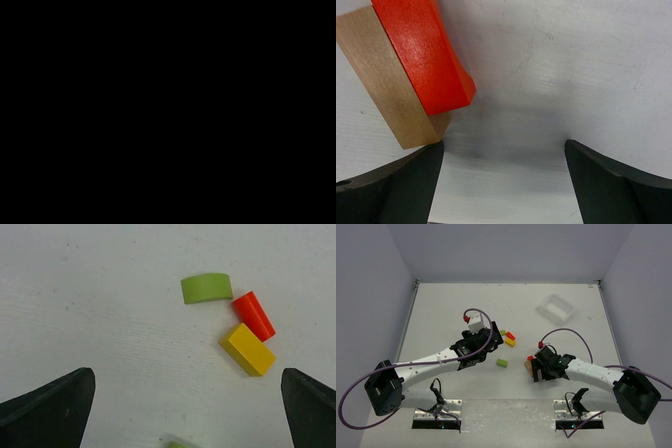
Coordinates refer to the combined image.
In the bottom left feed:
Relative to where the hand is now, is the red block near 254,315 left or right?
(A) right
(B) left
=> A
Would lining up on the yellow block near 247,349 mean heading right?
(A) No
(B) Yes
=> B
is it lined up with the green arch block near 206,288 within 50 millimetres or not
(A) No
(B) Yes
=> A
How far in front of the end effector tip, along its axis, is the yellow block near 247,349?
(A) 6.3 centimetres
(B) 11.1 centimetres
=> B
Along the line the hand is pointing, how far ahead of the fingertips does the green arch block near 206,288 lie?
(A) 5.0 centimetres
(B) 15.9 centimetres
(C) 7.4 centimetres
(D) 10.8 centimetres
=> B
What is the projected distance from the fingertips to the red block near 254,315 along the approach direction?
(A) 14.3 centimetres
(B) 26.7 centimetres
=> A
